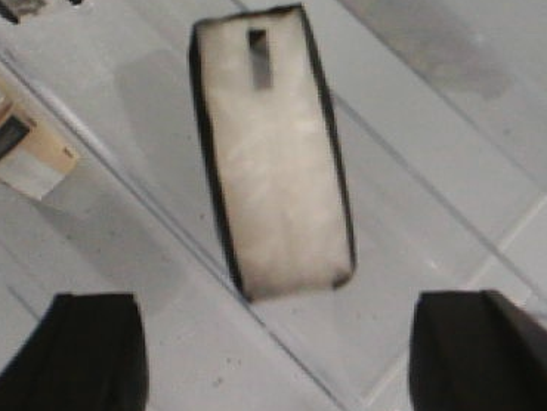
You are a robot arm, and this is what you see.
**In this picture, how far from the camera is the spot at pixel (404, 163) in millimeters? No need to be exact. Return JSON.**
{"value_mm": 291}

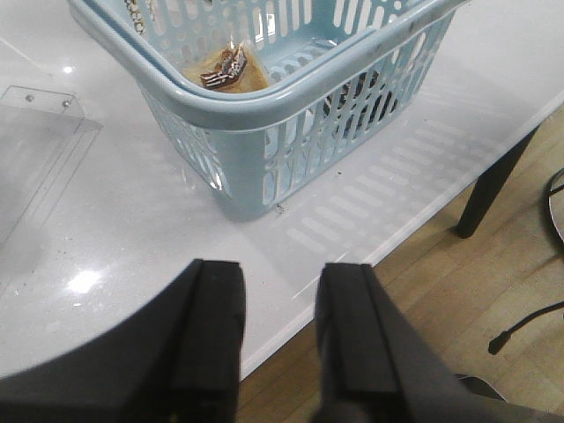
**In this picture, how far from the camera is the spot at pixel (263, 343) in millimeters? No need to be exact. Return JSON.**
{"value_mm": 358}

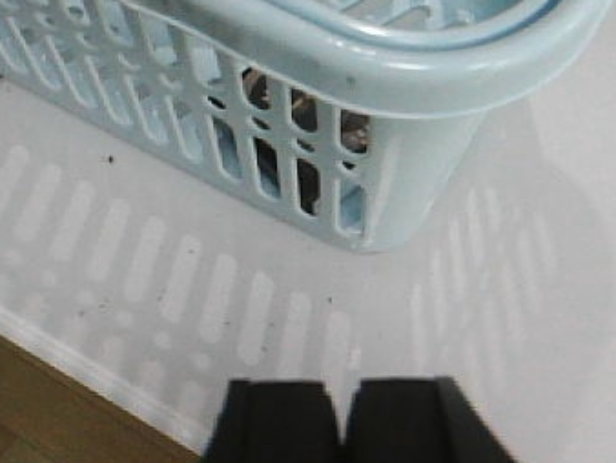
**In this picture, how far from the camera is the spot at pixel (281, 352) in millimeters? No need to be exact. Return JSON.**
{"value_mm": 388}

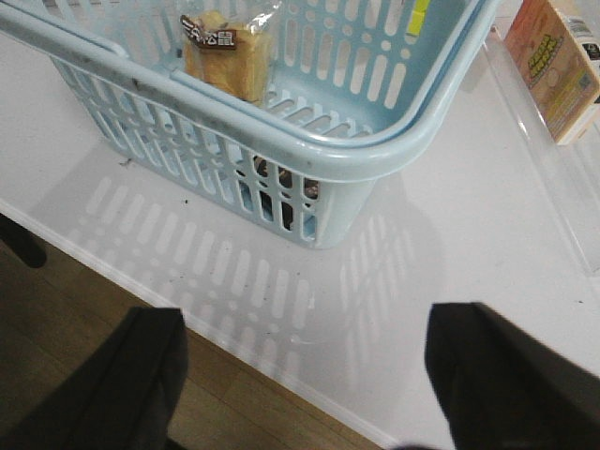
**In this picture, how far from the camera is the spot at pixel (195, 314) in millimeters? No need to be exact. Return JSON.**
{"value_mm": 378}

